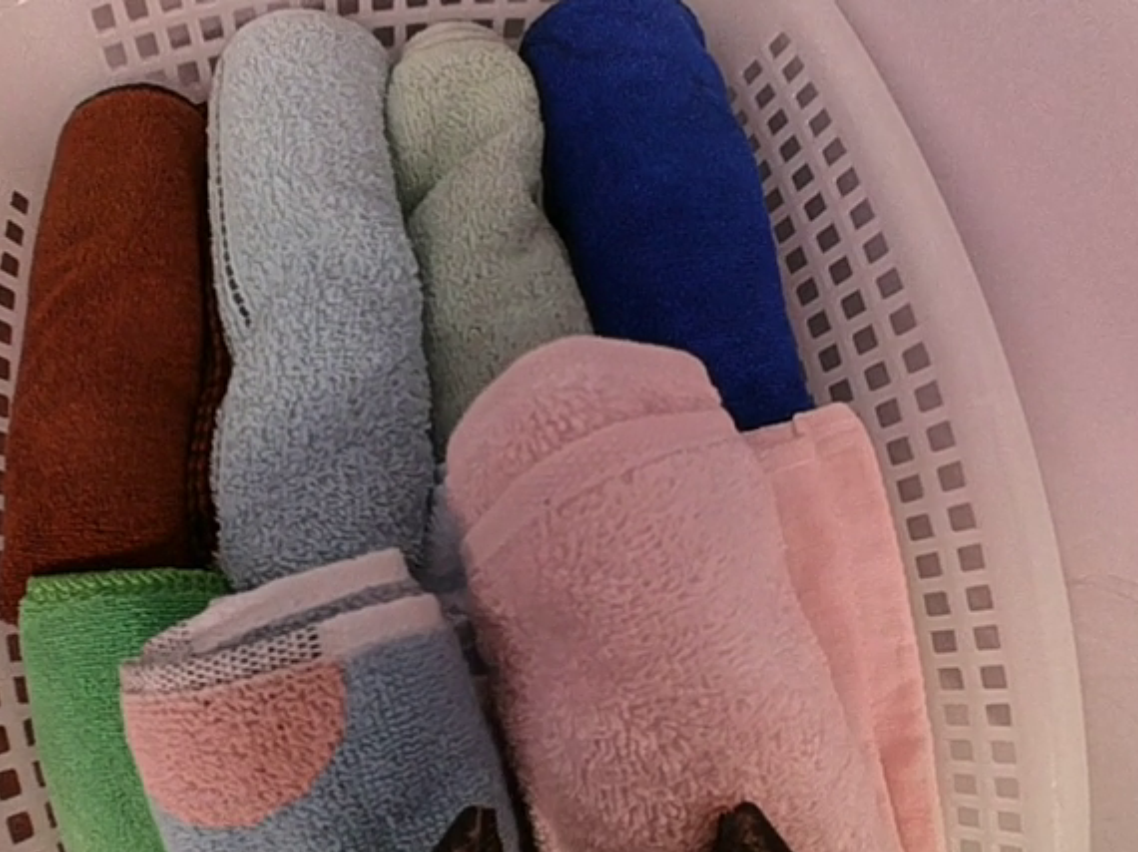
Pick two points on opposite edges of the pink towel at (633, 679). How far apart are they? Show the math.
Actual span ≈ 5.4 cm
Edges: (500, 718), (809, 628)
Span in the image = √((809 - 500)² + (718 - 628)²) = 322 px
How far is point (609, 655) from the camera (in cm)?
10.0
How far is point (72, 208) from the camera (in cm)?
13.1
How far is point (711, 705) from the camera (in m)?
0.096
